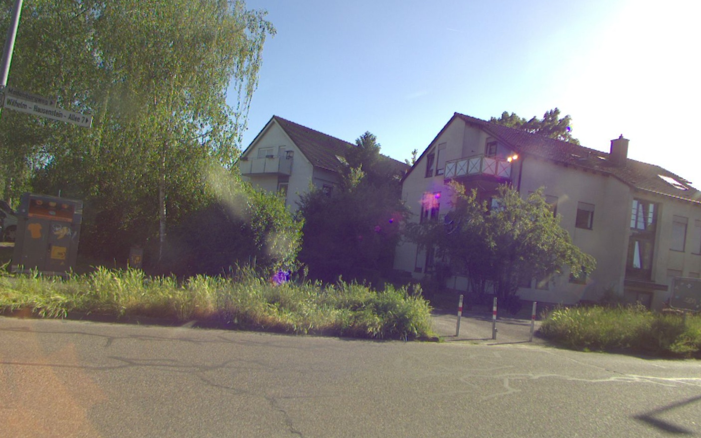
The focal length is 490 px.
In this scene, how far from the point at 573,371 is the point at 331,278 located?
12.9m

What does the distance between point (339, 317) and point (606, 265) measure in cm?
2066

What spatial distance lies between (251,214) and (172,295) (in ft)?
16.8

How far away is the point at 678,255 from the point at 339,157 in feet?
76.4

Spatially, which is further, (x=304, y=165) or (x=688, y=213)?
(x=304, y=165)

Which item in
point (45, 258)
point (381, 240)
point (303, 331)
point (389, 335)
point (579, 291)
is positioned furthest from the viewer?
point (579, 291)

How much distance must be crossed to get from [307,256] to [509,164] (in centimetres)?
1082

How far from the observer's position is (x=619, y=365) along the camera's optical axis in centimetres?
1034

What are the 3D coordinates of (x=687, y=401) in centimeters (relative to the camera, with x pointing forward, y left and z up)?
(723, -494, -259)

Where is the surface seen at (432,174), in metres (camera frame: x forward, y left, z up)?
(31.83, -5.16, 2.71)

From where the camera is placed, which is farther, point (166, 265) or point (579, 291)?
point (579, 291)

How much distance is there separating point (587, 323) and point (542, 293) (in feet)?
40.8

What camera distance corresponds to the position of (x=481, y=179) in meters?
23.8

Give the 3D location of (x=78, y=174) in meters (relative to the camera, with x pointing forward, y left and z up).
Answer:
(15.46, 8.62, 1.35)

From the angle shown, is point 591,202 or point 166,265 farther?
point 591,202

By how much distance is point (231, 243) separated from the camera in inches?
528

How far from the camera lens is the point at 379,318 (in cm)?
1047

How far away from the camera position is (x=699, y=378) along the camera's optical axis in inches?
388

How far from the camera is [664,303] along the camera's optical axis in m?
26.3

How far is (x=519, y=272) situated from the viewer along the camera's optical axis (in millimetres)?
20591

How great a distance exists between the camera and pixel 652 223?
2664cm

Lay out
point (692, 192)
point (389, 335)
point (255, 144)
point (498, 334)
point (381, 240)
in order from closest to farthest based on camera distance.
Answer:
point (389, 335) → point (498, 334) → point (381, 240) → point (692, 192) → point (255, 144)

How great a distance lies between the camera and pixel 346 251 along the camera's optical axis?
2020cm
